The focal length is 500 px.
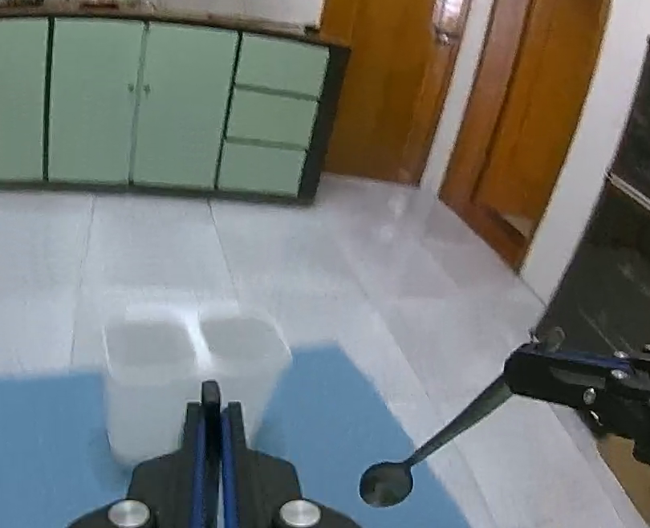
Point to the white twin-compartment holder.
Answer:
(192,378)

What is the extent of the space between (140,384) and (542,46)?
315.0cm

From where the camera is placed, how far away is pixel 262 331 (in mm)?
431

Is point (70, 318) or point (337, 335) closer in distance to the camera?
point (70, 318)

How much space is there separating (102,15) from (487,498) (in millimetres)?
2030

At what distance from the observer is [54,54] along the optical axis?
1571 mm

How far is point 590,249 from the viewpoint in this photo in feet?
5.081

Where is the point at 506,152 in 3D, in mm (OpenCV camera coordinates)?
(1209, -720, 3022)

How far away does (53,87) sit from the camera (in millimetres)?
1639

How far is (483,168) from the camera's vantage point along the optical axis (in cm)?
304.2

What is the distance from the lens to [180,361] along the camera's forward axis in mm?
381

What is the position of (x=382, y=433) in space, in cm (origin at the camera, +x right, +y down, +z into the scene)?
(7.0, 18.7, 53.2)

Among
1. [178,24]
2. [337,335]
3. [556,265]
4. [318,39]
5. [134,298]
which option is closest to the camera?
[134,298]

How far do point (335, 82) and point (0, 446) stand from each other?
6.442 ft

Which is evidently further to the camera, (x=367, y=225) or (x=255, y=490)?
(x=367, y=225)

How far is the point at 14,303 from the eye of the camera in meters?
1.226

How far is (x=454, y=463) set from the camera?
120.8 cm

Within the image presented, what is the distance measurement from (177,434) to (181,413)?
0.112ft
